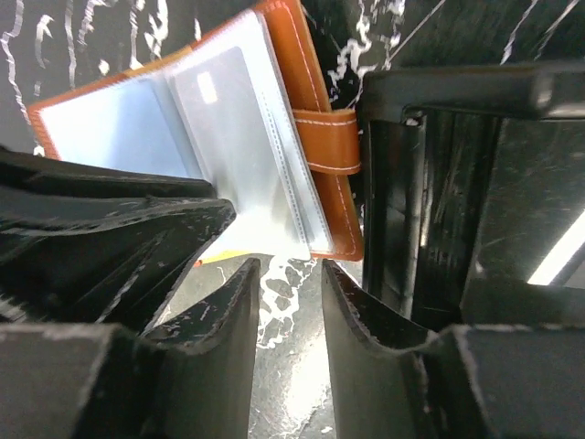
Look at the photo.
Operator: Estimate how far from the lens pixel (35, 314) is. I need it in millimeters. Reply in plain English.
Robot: Looking through the camera, pixel (35, 314) is about 100 mm away.
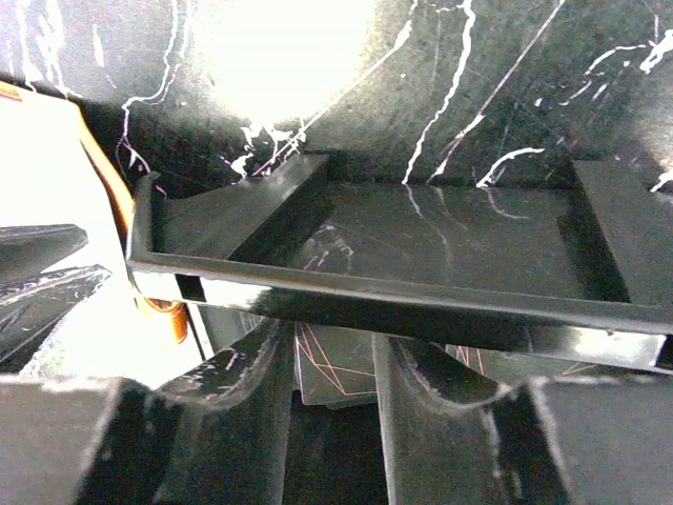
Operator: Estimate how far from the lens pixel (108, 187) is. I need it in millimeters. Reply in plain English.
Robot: Looking through the camera, pixel (108, 187) is about 182 mm away.
